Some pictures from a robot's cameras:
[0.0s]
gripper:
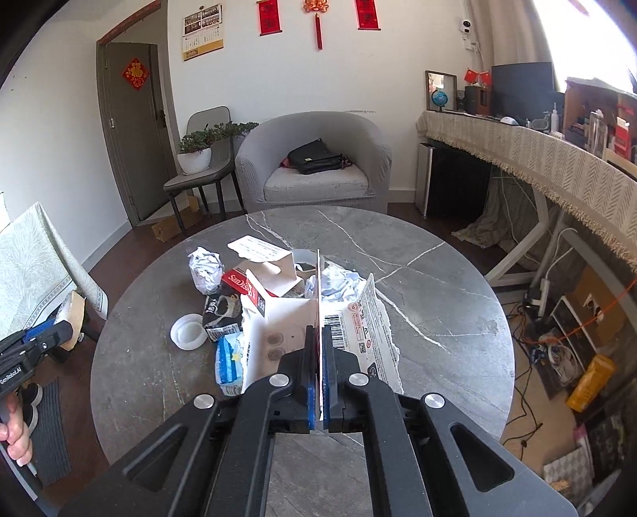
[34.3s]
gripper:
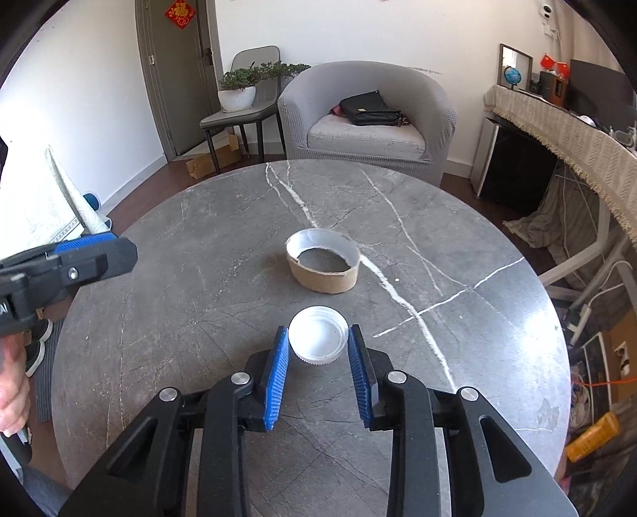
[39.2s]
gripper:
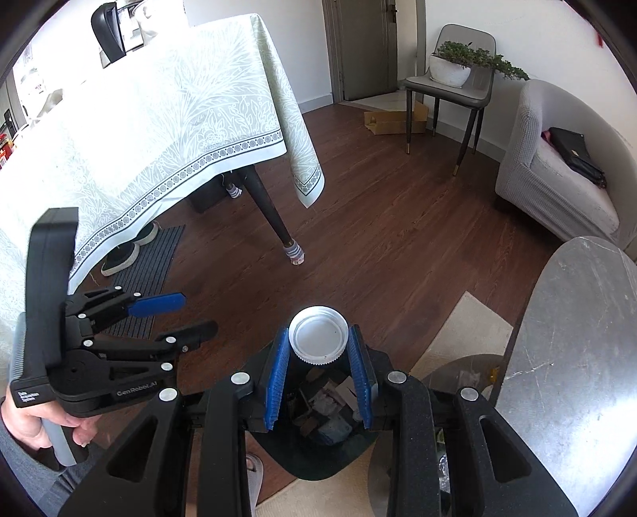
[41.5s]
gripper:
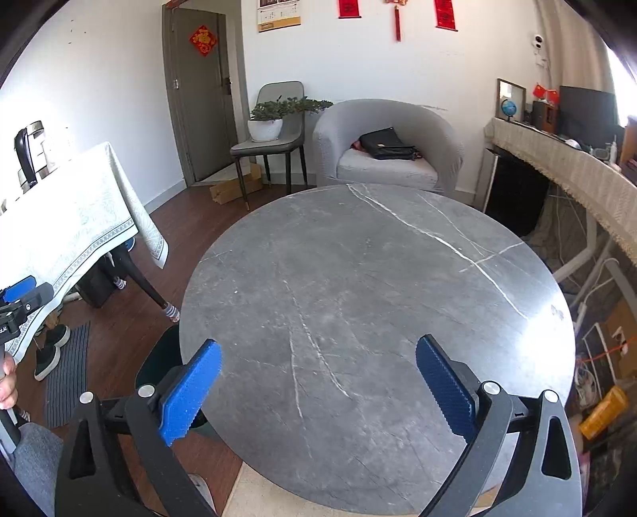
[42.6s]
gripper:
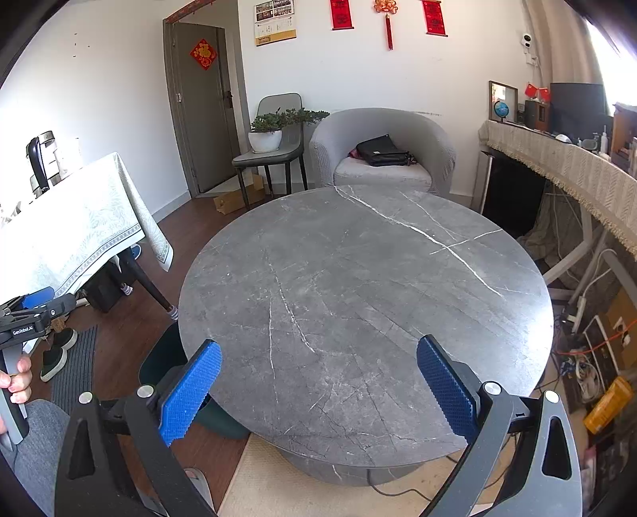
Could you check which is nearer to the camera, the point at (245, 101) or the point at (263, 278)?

point at (263, 278)

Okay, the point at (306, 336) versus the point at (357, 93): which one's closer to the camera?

point at (306, 336)

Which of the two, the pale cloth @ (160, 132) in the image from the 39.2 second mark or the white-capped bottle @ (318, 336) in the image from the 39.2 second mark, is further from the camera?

pale cloth

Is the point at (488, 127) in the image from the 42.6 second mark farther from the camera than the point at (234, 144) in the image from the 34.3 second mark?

No.

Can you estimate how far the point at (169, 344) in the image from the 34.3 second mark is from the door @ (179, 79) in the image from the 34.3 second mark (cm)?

263.9

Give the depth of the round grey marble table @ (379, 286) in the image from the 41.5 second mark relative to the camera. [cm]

24.2

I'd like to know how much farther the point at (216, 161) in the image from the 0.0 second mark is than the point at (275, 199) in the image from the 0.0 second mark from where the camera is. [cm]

36.2

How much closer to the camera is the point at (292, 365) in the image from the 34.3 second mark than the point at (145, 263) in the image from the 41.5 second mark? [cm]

104.9

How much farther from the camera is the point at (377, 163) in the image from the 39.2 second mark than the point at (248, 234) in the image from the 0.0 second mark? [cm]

76.5

